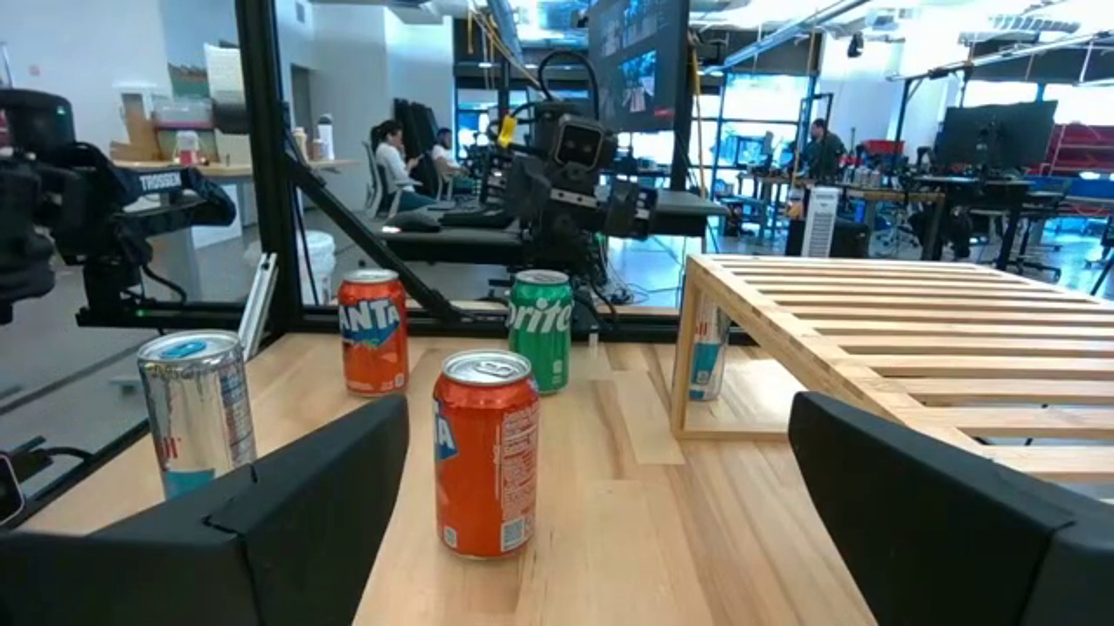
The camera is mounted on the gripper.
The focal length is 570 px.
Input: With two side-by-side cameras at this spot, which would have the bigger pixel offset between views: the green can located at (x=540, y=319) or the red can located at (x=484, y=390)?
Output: The red can.
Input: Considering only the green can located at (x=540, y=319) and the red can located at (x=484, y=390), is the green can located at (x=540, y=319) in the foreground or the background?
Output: The background.
